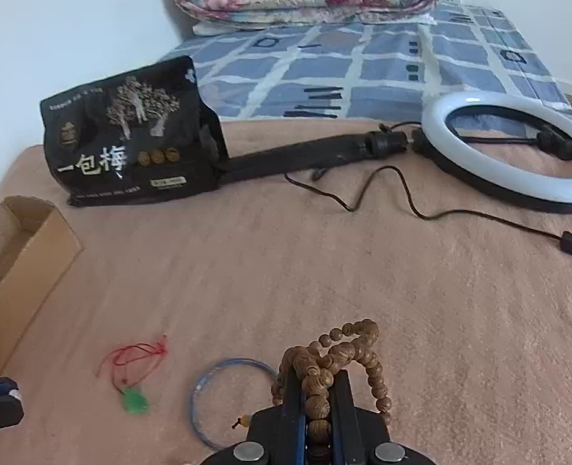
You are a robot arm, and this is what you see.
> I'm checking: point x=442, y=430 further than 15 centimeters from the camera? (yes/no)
Yes.
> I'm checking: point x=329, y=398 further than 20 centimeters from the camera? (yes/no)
No.
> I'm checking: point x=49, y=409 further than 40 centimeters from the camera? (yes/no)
No.
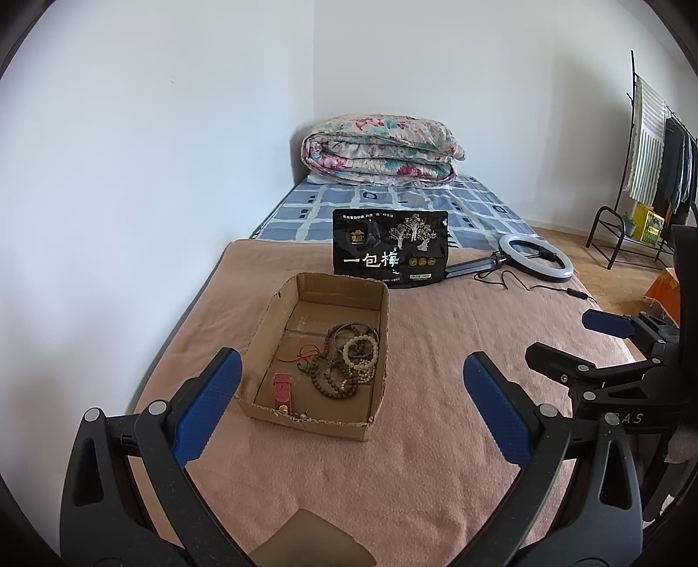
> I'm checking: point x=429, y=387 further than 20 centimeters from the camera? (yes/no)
Yes.
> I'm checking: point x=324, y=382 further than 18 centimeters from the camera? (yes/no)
Yes.
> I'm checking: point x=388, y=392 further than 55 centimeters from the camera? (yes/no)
No.
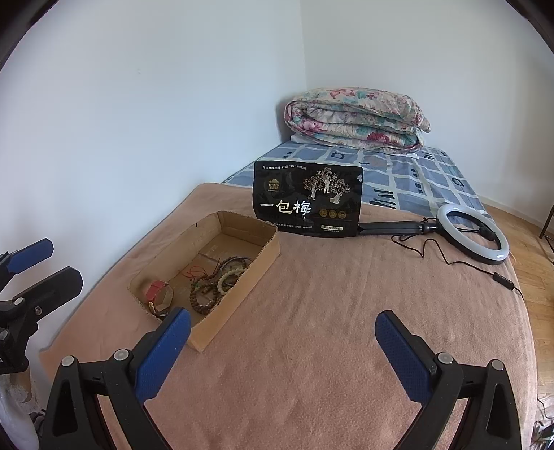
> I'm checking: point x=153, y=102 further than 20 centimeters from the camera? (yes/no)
Yes.
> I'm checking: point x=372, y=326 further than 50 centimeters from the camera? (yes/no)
No.
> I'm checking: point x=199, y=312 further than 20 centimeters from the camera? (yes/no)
Yes.
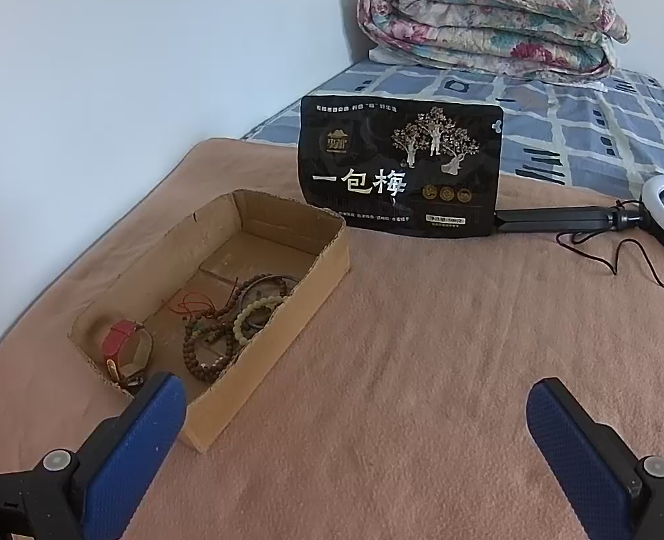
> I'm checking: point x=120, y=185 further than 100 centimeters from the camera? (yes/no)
No.
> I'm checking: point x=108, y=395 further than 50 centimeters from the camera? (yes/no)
No.
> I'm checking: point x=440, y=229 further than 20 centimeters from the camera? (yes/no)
Yes.
